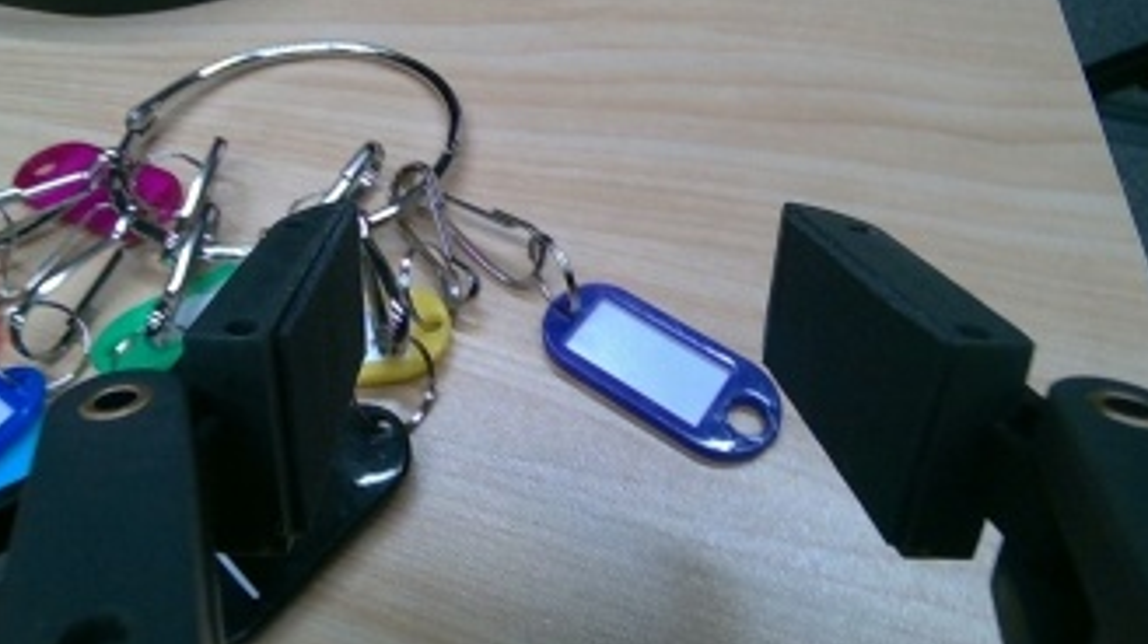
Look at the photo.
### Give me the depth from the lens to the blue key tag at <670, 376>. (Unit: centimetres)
Roughly 14.1 cm from the viewpoint.

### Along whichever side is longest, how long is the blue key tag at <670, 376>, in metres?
I make the blue key tag at <670, 376> about 0.046 m.

